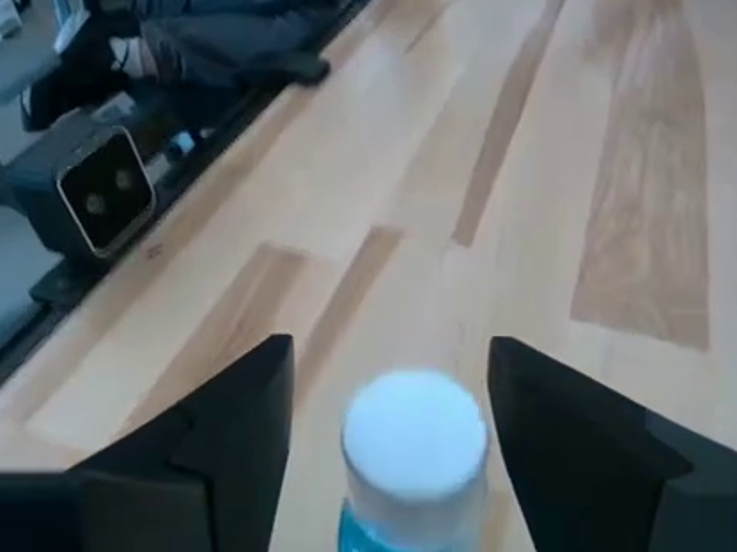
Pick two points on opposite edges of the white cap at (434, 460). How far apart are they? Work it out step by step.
Real size ~ 2.0 cm
Edges: (346, 460), (484, 460)
Size in the image = 484 - 346 = 138 px
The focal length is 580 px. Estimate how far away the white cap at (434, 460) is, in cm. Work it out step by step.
Depth = focal length * real size / size in the image = 580 * 2.0 / 138 = 8.4 cm
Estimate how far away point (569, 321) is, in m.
0.21
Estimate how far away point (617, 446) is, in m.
0.06
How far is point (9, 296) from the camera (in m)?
0.52
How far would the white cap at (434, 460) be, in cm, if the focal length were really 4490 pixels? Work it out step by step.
Depth = focal length * real size / size in the image = 4490 * 2.0 / 138 = 65.1 cm
